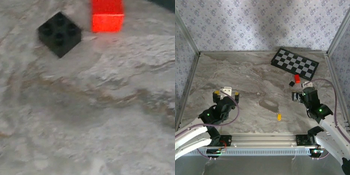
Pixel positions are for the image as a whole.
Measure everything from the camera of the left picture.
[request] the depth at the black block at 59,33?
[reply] 10.9 inches
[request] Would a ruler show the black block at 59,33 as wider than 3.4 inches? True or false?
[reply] false
